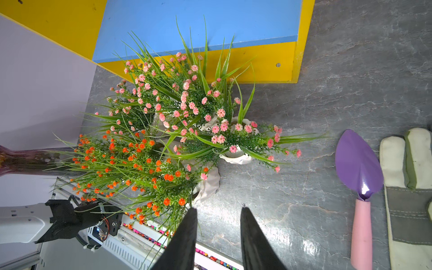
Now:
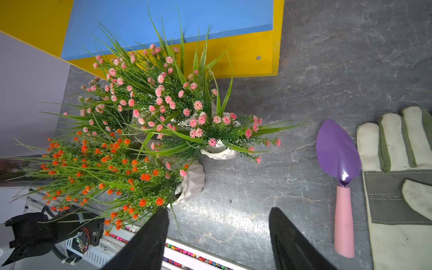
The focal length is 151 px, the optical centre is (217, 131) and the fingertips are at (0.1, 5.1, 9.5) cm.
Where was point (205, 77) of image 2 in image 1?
[225, 84]
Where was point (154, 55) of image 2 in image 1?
[179, 62]
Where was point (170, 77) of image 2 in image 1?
[193, 83]
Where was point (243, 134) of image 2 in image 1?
[264, 143]
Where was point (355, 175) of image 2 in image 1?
[376, 190]
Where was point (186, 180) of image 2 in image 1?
[203, 182]
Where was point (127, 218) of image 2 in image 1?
[149, 214]
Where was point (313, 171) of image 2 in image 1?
[330, 182]
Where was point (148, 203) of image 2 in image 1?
[171, 202]
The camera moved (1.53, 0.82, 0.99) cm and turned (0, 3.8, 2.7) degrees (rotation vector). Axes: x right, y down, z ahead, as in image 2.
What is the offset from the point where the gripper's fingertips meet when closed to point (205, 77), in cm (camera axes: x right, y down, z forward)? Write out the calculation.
Same point in image 1: (225, 84)
Lens distortion: small
Corrected for the turn = (225, 84) rotated by (0, -3.8, -2.7) degrees = (213, 84)
Shift in x = 213 − 205 = 8 px, too small to triangulate
Estimated depth ≈ 26.0 cm
Right of the camera ≈ -2.1 cm
Down from the camera ≈ -8.6 cm
Offset = (right, down, depth) − fingertips = (-2.1, -8.6, 26.0) − (0.1, 5.1, 9.5) = (-2.2, -13.7, 16.5) cm
Is that point where the fingertips would close? no
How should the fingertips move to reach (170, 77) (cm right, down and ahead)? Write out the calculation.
Same point in image 1: (193, 83)
Lens distortion: small, but non-square pixels can throw off triangulation
Estimated depth ≈ 24.4 cm
Right of the camera ≈ -7.6 cm
Down from the camera ≈ -8.1 cm
Offset = (right, down, depth) − fingertips = (-7.6, -8.1, 24.4) − (0.1, 5.1, 9.5) = (-7.7, -13.2, 14.9) cm
Is that point where the fingertips would close? no
